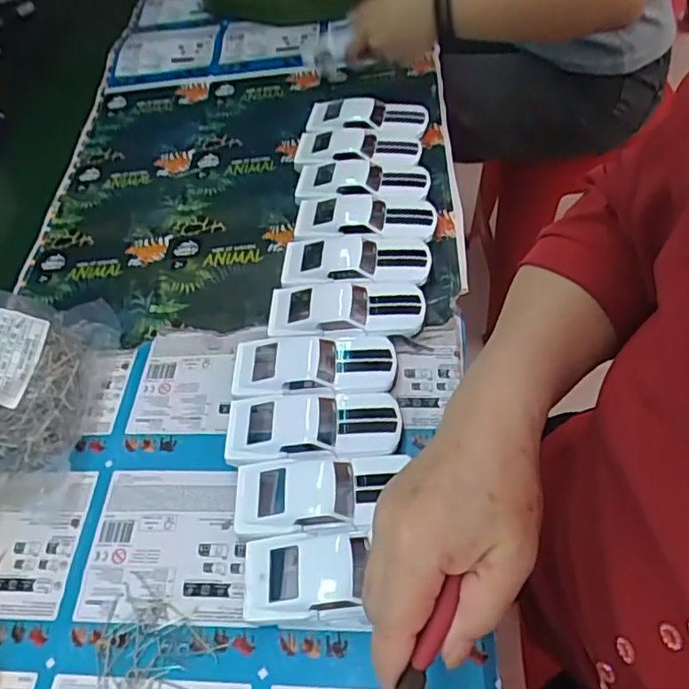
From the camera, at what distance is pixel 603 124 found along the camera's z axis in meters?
0.845

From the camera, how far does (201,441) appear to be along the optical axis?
1.571 ft

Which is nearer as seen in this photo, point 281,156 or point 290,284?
point 290,284

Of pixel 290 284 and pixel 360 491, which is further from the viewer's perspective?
pixel 290 284

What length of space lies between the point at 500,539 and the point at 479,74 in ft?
2.232

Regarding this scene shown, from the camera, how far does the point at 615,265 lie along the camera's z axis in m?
0.327

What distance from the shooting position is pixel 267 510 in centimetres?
43.5

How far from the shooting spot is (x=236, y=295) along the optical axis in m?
0.548

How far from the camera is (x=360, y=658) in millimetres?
371

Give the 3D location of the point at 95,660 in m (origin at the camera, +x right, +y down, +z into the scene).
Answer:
(-0.162, 0.206, 0.396)

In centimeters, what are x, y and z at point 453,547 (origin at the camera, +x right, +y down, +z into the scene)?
(4.7, 8.7, 26.0)

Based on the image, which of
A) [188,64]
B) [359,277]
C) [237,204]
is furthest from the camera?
[188,64]

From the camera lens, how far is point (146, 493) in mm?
456

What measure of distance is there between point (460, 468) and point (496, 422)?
0.031m

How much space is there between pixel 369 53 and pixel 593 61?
0.315 meters

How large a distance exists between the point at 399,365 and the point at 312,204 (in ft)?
0.610

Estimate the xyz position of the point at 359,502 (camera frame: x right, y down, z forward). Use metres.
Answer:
(0.010, 0.106, 0.407)

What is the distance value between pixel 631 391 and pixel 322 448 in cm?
22.6

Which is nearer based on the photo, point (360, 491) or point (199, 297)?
point (360, 491)

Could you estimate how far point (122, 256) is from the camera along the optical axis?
608 mm

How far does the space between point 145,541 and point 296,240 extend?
27.9cm

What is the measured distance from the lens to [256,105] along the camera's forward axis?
0.721 m

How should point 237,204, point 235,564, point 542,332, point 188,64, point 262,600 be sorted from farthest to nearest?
point 188,64
point 237,204
point 235,564
point 262,600
point 542,332
